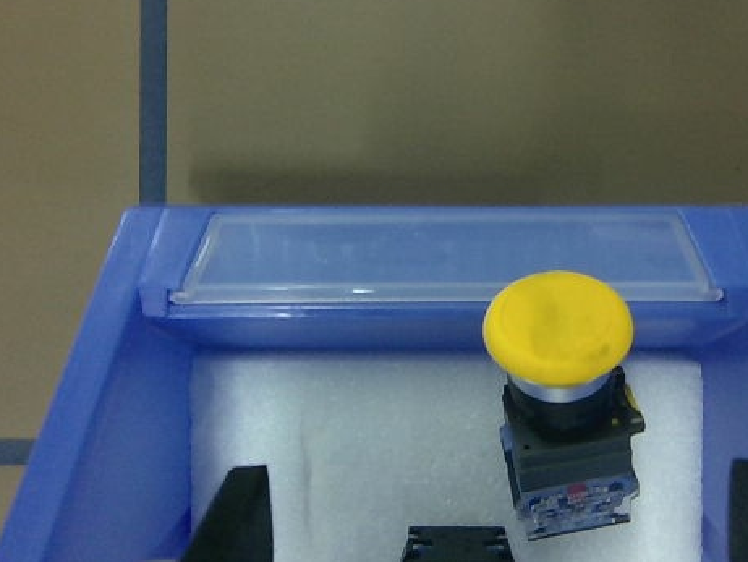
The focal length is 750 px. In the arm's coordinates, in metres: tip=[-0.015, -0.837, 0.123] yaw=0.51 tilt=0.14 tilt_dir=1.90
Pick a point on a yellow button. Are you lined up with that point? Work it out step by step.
Yellow button: at (557, 326)
Spot straight below the gripper: (467, 389)
Error right in the image ≈ 0.020 m
Error up in the image ≈ 0.029 m
Image right, in the arm's axes = (cos(yaw), sin(yaw)) = (cos(0.51), sin(0.51)) = (0.873, 0.488)
Image up, in the arm's axes = (-sin(yaw), cos(yaw)) = (-0.488, 0.873)
Move = error right · image right + error up · image up = 0.020 · (0.873, 0.488) + 0.029 · (-0.488, 0.873) = (0.003, 0.035) m
Goal = tip + move = (-0.015, -0.837) + (0.003, 0.035) = (-0.012, -0.802) m
Length of the move = √(0.003² + 0.035²) = 0.035 m
Lined up (within 0.02 m)? 0.035 ≥ 0.02, so no
